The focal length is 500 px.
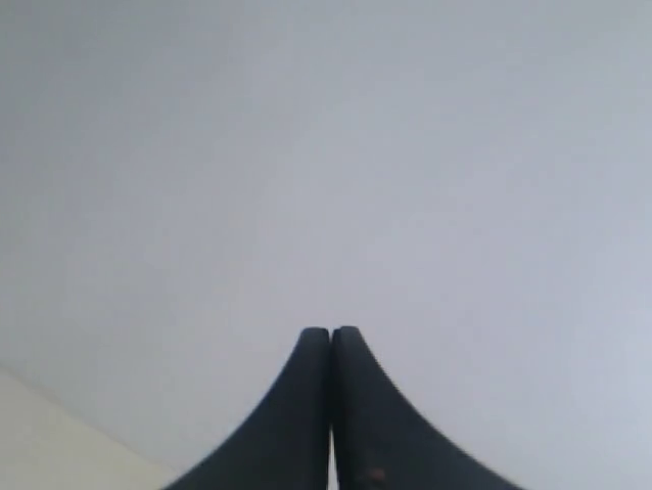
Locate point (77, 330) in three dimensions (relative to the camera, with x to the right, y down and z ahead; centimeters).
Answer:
(-29.3, 10.1, 60.2)

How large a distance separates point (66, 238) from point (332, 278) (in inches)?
11.85

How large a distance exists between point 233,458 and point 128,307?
0.57 m

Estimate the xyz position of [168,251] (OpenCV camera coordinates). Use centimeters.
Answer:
(-17.7, 0.7, 56.7)

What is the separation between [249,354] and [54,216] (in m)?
0.27

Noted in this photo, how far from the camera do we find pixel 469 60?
18.55 inches

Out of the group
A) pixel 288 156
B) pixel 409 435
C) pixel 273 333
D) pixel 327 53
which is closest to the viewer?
pixel 409 435

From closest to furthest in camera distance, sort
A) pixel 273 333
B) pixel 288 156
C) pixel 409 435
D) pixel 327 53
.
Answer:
pixel 409 435, pixel 327 53, pixel 288 156, pixel 273 333

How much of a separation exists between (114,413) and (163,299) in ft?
0.56

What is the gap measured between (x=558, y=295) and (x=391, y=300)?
18.0 cm

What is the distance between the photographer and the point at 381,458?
68 millimetres

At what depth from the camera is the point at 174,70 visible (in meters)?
0.50

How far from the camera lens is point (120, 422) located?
64.1 centimetres

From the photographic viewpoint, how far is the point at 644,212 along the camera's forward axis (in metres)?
0.52

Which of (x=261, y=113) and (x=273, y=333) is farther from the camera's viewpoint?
(x=273, y=333)

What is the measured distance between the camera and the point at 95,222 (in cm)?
56.1

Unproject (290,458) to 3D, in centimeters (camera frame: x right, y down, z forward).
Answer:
(-0.5, 2.8, 6.9)

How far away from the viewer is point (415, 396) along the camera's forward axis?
61.4 centimetres

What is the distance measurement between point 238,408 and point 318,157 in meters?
0.33

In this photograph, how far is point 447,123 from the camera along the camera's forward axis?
0.49m

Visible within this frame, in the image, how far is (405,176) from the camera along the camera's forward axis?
1.704 feet

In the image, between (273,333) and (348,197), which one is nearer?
(348,197)

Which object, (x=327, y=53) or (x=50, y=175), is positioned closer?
(x=327, y=53)
